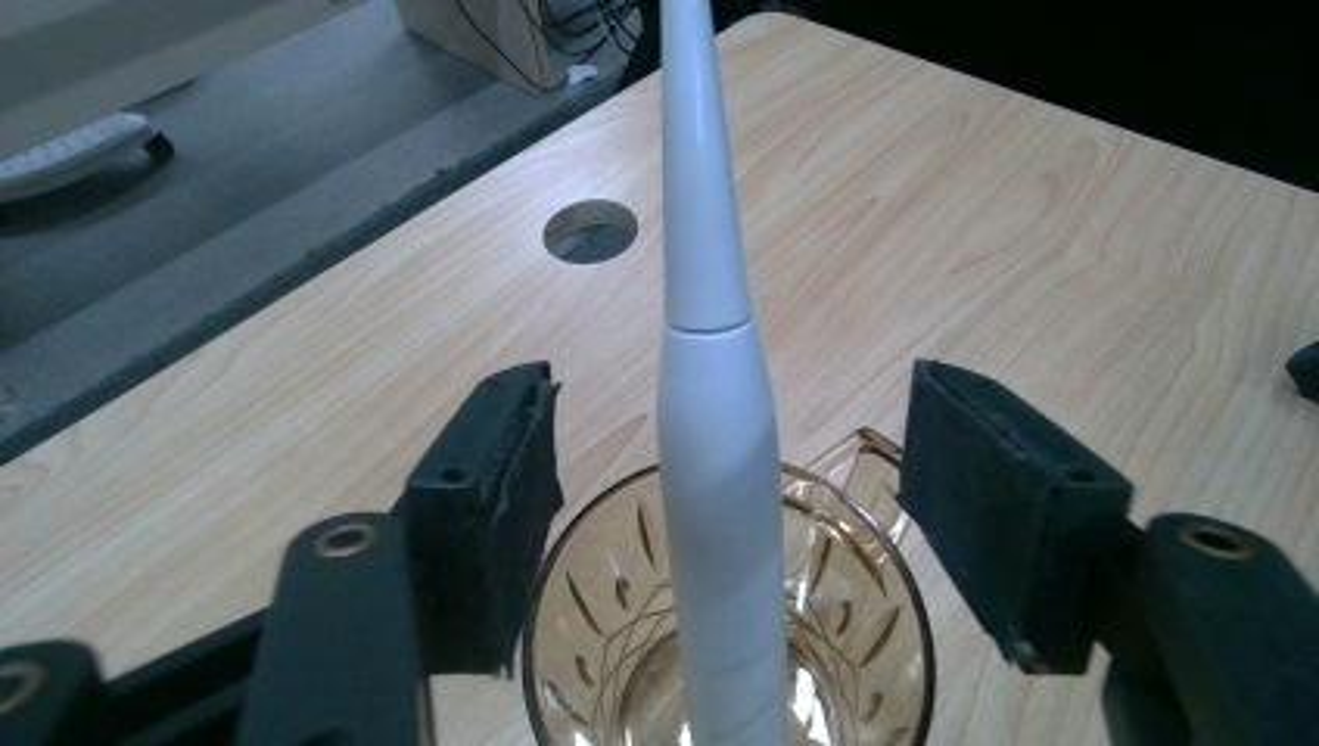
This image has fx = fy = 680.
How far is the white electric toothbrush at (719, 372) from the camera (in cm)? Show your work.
True size ≈ 1.9 cm
Edge pixels: (659, 375), (768, 370)
Size in pixels = √((768 - 659)² + (375 - 370)²) = 109 px
Depth = focal length × true size / size in pixels = 680 × 1.9 / 109 = 11.9 cm
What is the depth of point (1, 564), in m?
0.26
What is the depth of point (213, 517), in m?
0.26
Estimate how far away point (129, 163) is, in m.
1.50
